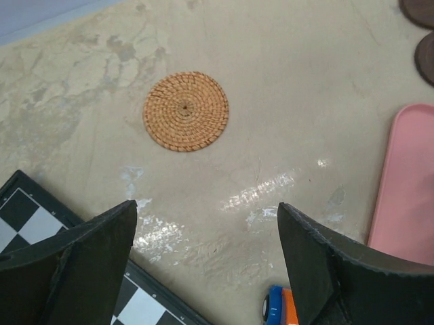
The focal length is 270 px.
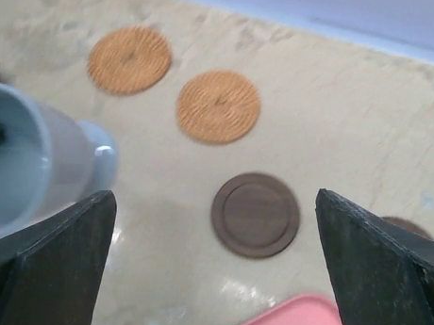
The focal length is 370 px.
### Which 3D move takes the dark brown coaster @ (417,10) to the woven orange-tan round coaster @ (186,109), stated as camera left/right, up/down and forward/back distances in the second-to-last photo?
left: 30.7 centimeters, down: 13.8 centimeters and back: 2.1 centimeters

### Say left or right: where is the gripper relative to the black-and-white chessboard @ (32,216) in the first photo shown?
right

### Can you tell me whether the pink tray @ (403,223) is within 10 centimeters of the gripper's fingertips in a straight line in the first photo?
nope

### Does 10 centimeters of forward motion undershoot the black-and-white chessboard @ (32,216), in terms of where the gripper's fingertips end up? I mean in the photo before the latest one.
nope

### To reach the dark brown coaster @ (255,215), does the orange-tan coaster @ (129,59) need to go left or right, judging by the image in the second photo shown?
right

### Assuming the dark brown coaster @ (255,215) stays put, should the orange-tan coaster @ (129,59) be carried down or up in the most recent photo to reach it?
down

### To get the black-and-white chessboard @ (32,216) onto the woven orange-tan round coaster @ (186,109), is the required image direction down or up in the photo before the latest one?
up

